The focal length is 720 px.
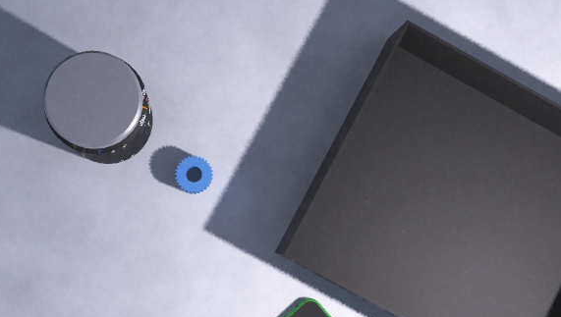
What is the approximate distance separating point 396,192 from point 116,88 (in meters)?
0.272

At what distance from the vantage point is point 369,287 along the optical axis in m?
0.640

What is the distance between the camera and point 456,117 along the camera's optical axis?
2.182 ft

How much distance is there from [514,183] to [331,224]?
173 millimetres

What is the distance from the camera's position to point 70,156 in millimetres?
619

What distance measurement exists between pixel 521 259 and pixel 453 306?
0.250 ft

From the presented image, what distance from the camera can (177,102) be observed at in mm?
636

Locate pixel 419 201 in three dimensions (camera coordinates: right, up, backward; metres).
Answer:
(0.124, -0.039, -0.653)

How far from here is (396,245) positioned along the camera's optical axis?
0.647m

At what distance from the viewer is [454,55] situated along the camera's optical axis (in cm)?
62.2

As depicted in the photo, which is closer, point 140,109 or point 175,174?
point 140,109

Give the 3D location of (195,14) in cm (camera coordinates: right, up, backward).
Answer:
(-7.7, 12.9, -64.6)

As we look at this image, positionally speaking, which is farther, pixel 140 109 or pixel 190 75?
pixel 190 75

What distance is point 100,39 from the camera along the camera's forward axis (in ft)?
2.074

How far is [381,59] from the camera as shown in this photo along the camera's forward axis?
633 millimetres

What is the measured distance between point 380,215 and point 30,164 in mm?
311
